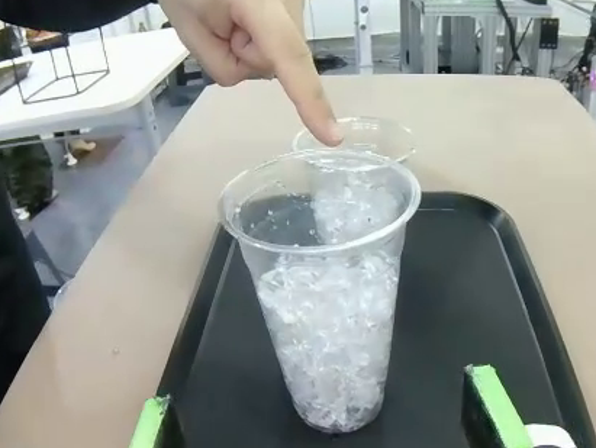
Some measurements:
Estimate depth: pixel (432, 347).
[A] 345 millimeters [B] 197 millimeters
[A] 345 millimeters
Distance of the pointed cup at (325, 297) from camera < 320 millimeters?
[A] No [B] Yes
[B] Yes
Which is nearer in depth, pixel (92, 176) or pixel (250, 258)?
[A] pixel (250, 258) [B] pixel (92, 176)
[A] pixel (250, 258)
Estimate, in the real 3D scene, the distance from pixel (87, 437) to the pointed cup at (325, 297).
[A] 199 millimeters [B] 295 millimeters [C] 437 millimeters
[A] 199 millimeters
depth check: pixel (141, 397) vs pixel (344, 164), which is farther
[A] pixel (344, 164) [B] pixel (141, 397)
[B] pixel (141, 397)
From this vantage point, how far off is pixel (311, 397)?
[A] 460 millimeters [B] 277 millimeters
[B] 277 millimeters
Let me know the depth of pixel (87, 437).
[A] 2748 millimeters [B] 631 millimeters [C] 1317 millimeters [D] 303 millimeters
[D] 303 millimeters
